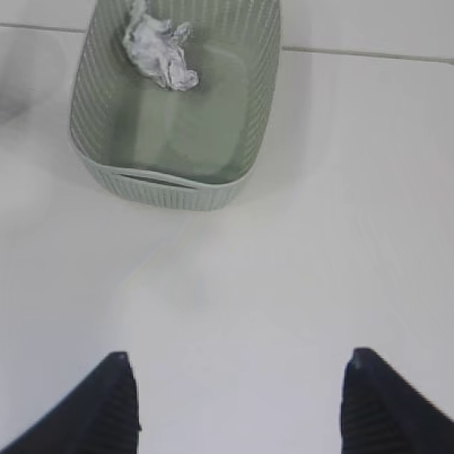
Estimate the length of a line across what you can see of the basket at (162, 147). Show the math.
Physical size ~ 15.8 cm
Edges: (75, 85), (270, 110)
Size in pixels = sqrt((270 - 75)**2 + (110 - 85)**2) = 197 px
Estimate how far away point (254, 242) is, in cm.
50.3
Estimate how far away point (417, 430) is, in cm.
8.4
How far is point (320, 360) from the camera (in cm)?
47.7
